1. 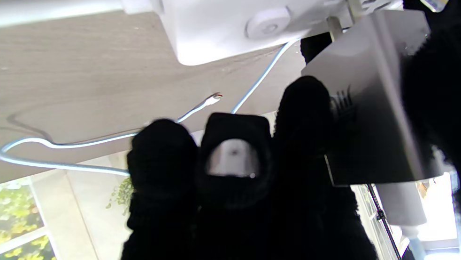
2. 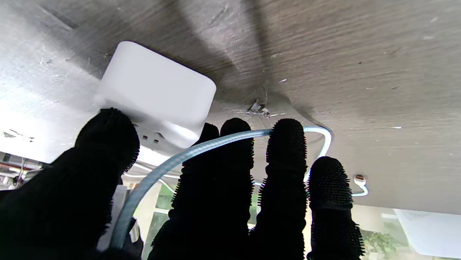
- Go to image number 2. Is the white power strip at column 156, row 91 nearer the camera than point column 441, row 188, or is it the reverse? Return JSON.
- {"estimate": "white power strip at column 156, row 91"}
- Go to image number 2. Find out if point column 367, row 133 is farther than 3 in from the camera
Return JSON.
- {"estimate": true}
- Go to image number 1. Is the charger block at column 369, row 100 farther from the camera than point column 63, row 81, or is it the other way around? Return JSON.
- {"estimate": "point column 63, row 81"}
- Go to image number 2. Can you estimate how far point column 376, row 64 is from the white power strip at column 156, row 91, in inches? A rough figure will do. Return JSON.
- {"estimate_in": 3}
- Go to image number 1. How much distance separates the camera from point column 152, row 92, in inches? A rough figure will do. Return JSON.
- {"estimate_in": 9}
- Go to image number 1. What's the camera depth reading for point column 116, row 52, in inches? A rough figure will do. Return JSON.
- {"estimate_in": 6}
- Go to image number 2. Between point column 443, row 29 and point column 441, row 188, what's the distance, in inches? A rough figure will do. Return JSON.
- {"estimate_in": 9}
